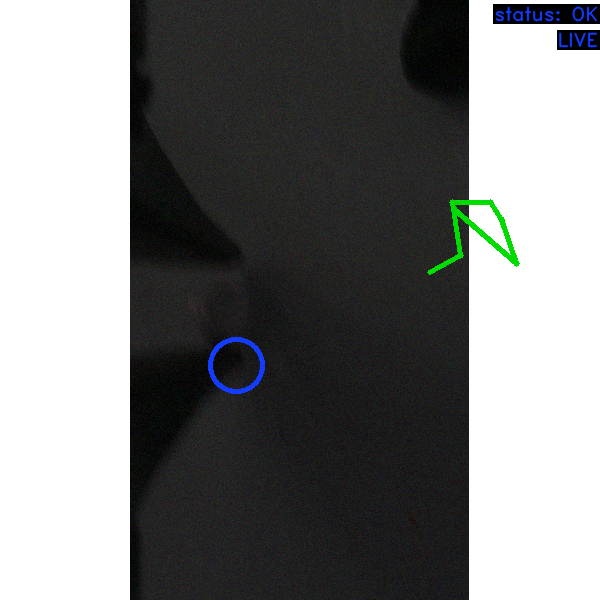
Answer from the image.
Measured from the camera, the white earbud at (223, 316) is 14.3 cm away.
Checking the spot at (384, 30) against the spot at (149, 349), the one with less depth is the spot at (384, 30).
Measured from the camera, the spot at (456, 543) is 10.1 cm away.
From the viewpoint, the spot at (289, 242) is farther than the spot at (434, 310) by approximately 3.4 cm.
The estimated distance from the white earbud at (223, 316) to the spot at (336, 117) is 6.1 cm.
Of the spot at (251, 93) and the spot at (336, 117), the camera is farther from the spot at (251, 93).
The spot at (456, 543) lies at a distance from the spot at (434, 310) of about 4.7 cm.
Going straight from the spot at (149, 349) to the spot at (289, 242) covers 8.5 cm.
